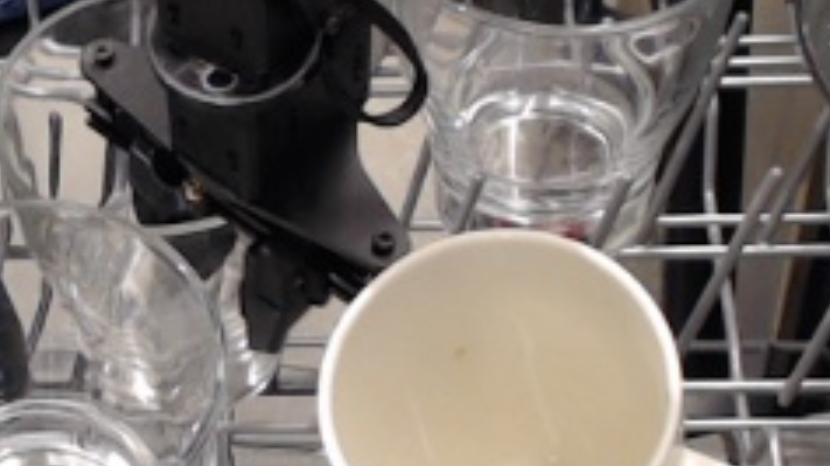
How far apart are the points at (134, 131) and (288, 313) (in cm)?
6.4
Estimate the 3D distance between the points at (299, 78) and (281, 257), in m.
0.059
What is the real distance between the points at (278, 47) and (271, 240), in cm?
7.0
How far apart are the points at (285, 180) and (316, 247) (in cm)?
2.0
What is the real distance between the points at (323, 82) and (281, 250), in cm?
4.6
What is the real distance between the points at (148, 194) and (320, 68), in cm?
7.5
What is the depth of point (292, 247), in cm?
55.1
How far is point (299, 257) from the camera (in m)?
0.550
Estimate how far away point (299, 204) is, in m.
0.541
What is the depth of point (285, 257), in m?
0.550
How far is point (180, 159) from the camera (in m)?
0.575
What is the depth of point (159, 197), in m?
0.580
